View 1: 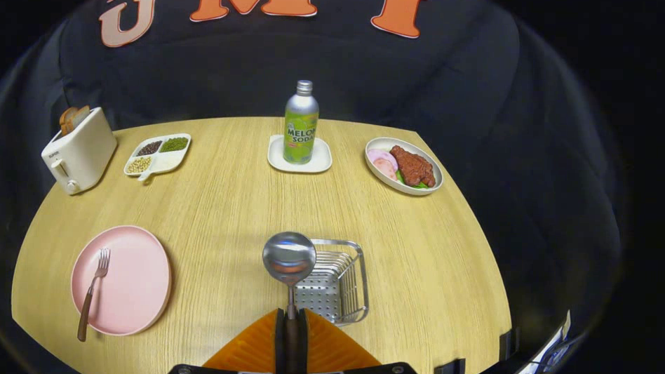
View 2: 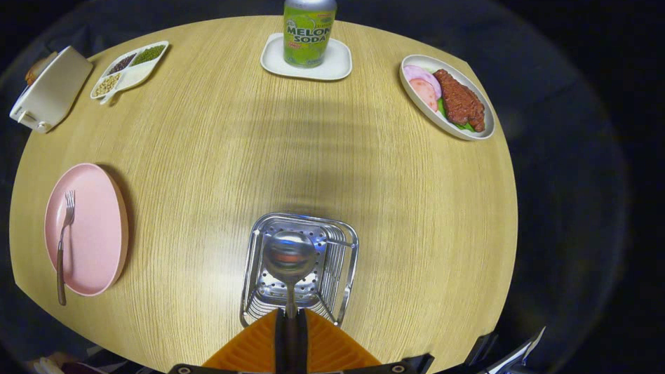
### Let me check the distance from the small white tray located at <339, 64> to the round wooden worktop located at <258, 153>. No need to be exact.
About 21 centimetres apart.

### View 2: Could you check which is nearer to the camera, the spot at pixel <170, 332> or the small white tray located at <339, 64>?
That's the spot at pixel <170, 332>.

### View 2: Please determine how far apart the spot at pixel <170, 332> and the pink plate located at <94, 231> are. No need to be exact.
19 centimetres or so.

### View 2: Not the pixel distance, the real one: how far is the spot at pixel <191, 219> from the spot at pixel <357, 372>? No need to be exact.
They're about 24 centimetres apart.

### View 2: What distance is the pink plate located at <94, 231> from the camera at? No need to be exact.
It's about 18 centimetres away.

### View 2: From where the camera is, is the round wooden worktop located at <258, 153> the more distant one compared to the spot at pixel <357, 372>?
Yes.

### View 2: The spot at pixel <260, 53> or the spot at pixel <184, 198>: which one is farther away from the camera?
It's the spot at pixel <260, 53>.

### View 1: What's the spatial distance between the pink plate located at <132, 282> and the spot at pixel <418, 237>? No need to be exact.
Around 47 centimetres, point to point.

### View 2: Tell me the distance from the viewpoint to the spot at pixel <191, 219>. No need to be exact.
Approximately 22 centimetres.

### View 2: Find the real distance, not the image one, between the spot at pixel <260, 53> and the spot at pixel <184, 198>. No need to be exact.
Close to 29 centimetres.

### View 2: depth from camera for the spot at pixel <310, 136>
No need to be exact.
Estimated at 28 centimetres.

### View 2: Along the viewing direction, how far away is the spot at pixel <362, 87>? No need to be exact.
That's 31 centimetres.

